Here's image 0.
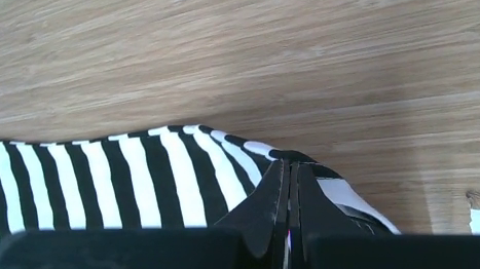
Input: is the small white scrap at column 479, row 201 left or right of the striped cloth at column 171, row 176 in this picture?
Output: right
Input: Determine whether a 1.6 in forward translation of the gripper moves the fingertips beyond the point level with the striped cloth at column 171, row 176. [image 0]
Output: no
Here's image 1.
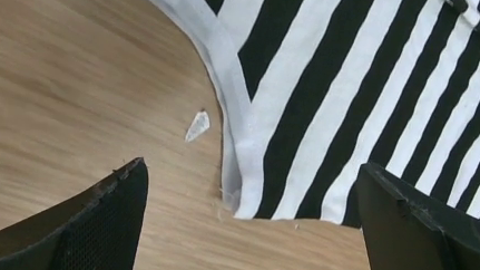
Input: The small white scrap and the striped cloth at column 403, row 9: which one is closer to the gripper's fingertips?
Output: the small white scrap
